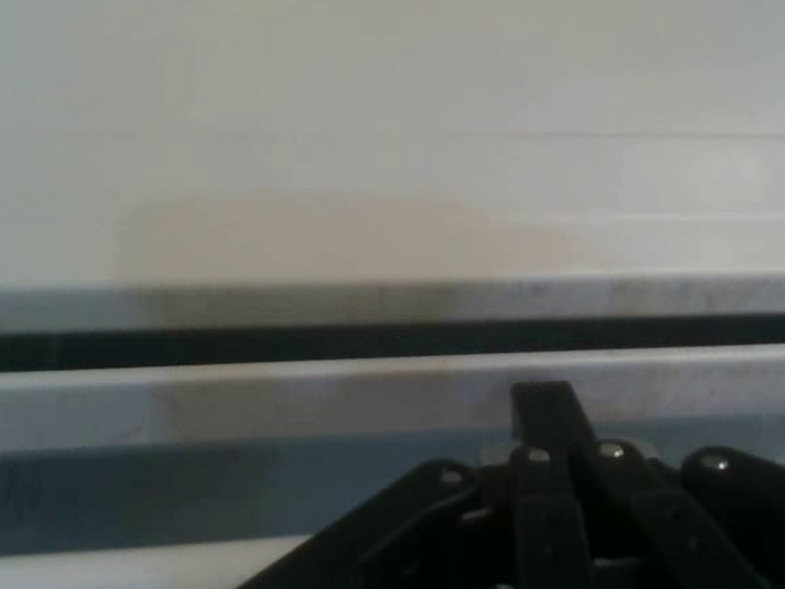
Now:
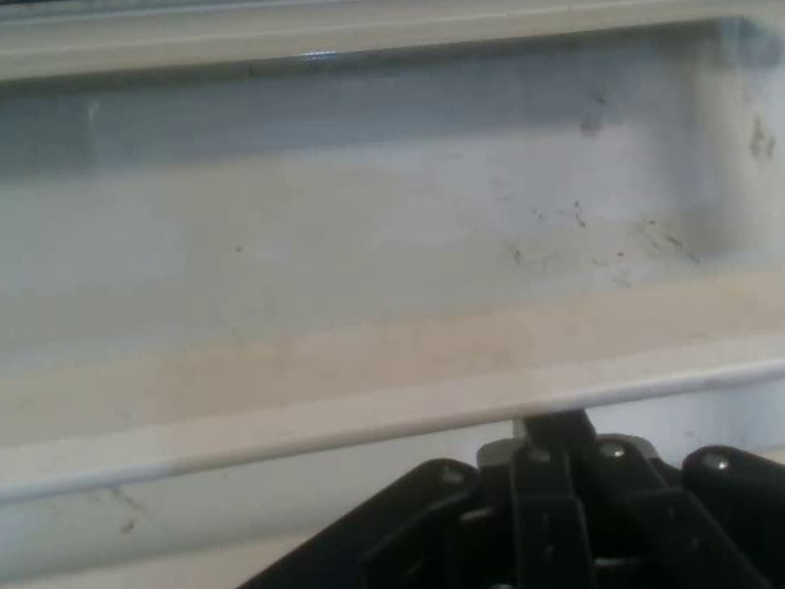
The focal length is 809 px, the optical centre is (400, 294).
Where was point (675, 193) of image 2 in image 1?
out of view
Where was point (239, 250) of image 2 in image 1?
out of view
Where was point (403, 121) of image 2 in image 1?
out of view
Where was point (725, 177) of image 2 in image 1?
out of view
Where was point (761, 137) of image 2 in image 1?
out of view
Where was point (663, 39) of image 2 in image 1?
out of view
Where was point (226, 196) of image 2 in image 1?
out of view
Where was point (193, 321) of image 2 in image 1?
out of view
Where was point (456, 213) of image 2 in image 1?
out of view
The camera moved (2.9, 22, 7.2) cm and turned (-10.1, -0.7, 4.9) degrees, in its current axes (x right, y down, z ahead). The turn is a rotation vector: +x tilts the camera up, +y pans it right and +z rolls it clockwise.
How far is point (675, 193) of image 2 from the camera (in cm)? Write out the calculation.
In image 1: out of view, so can't triangulate
Depth ≈ 36.1 cm
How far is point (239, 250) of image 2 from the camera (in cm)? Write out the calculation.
In image 1: out of view, so can't triangulate
Depth ≈ 33.0 cm
